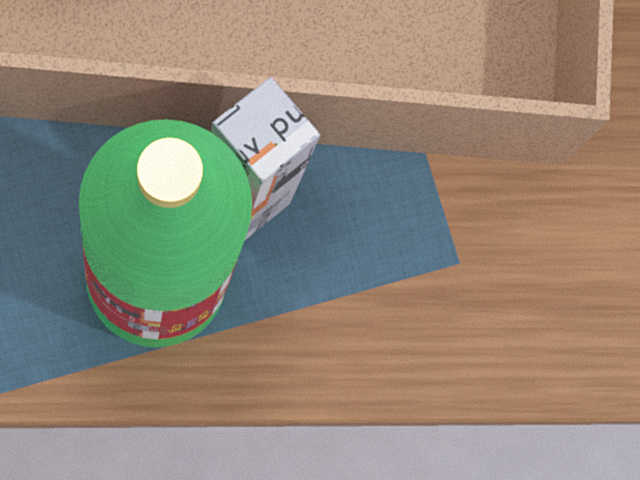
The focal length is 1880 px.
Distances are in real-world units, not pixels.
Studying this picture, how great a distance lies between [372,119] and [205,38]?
0.459ft

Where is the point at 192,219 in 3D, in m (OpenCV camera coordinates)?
(-0.062, -0.010, 0.915)

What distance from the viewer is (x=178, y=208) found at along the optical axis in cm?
90.0

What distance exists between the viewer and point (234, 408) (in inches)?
46.36

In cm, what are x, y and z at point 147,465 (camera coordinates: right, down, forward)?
(-16.8, 22.0, 183.4)

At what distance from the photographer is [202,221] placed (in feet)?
3.022

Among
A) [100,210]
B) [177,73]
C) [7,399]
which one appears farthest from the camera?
[7,399]

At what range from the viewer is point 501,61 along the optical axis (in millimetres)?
1235

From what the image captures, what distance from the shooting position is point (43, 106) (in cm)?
116.5

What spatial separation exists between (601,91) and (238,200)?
274 millimetres

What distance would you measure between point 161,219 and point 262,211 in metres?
0.227

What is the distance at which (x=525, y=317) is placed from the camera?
1208mm

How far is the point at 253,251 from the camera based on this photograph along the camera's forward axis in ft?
3.926

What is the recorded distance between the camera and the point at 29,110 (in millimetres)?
1177

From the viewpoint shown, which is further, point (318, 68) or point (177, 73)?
point (318, 68)

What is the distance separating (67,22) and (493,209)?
11.80 inches

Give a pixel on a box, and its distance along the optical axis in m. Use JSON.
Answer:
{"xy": [268, 147], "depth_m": 1.017}

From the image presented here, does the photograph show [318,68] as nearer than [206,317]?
No
